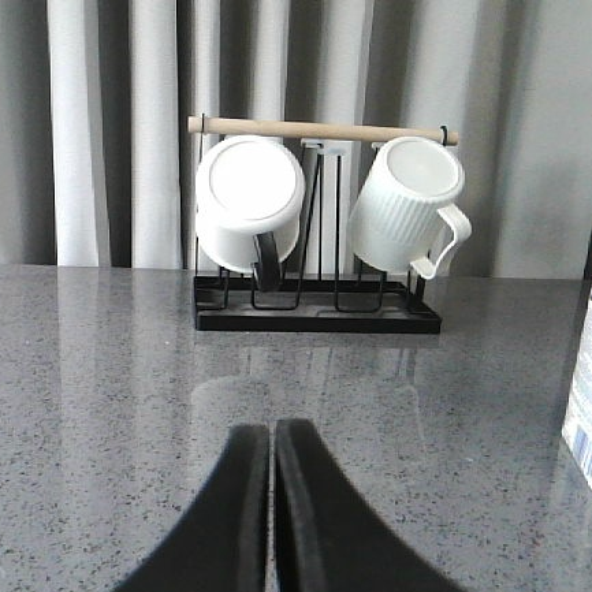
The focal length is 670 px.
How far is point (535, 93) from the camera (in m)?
0.778
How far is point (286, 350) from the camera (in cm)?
54.8
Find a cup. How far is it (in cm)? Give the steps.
Pixel: (404, 211)
Endpoints: (389, 270), (444, 148)
Span in the image = √((444 − 389)² + (270 − 148)²) = 134 px
Real span ≈ 11.6 cm
Depth = focal length × real span / span in the image = 670 × 11.6 / 134 = 58.0 cm
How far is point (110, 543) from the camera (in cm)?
30.7
